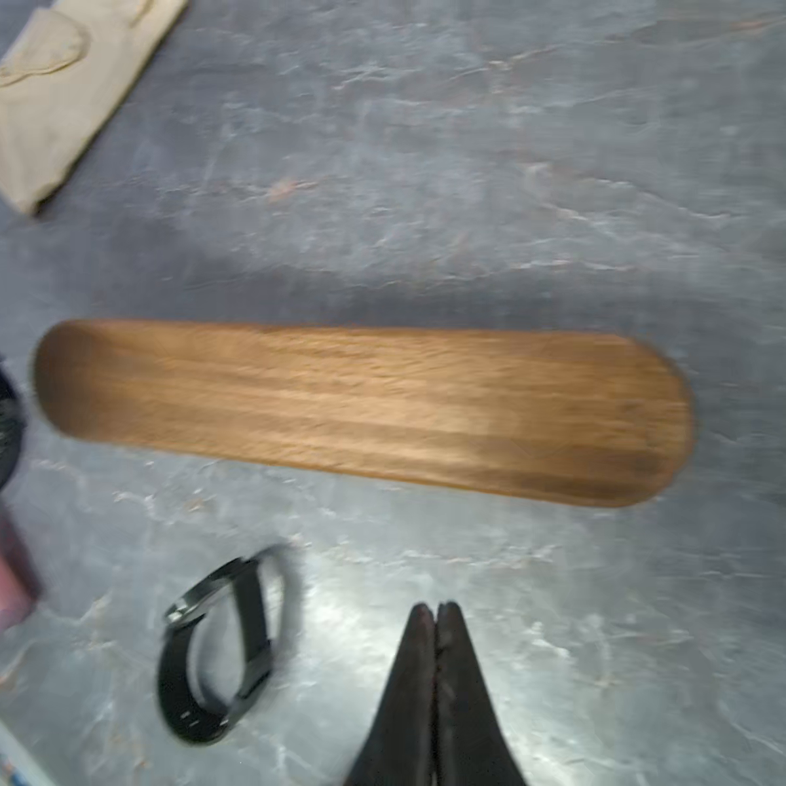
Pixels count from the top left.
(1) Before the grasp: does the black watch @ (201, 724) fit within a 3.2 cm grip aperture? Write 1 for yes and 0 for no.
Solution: 0
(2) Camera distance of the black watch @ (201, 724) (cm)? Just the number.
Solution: 21.8
